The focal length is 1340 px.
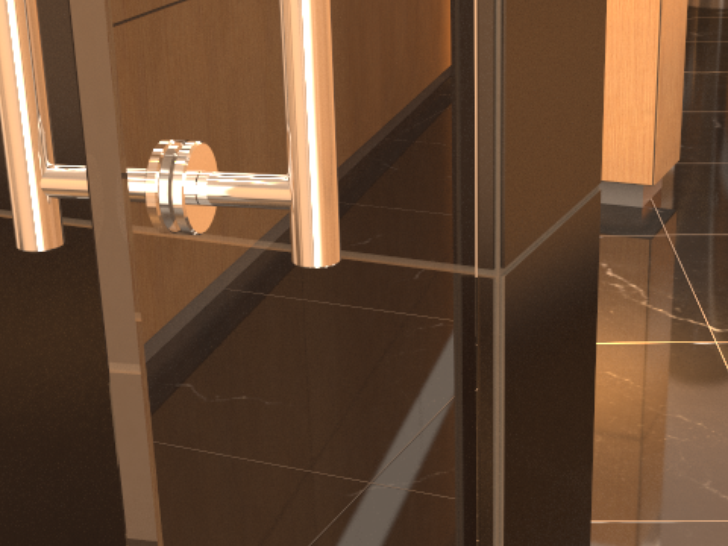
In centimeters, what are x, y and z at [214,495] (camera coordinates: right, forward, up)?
(-8, 74, -12)

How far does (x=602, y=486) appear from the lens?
2.96 meters

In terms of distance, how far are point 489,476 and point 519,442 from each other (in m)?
0.07

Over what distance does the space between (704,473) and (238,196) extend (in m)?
2.51

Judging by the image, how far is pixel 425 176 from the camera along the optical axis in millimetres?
1222

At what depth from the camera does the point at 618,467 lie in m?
3.04

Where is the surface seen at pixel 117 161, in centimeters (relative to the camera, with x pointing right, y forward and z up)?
(-11, 61, 5)

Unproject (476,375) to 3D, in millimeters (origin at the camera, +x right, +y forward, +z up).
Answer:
(131, 1551, -119)

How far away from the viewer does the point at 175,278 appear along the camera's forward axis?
676mm

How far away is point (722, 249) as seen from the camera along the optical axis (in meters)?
4.49

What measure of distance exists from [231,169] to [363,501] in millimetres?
408

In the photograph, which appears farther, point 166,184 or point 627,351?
point 627,351

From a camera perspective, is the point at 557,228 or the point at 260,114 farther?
the point at 557,228

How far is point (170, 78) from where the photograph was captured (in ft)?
2.16

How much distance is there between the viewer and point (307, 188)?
0.66m

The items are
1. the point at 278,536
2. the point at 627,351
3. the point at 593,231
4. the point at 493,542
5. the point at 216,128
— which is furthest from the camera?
the point at 627,351

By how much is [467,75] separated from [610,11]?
11.6 feet

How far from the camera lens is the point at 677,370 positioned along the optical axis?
354 cm

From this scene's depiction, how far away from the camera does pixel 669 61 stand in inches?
192

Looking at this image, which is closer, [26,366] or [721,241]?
[26,366]

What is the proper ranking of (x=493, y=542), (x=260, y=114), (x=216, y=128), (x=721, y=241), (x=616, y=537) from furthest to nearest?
(x=721, y=241), (x=616, y=537), (x=493, y=542), (x=260, y=114), (x=216, y=128)

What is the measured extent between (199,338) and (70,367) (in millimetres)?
1165

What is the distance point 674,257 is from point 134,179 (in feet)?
13.1
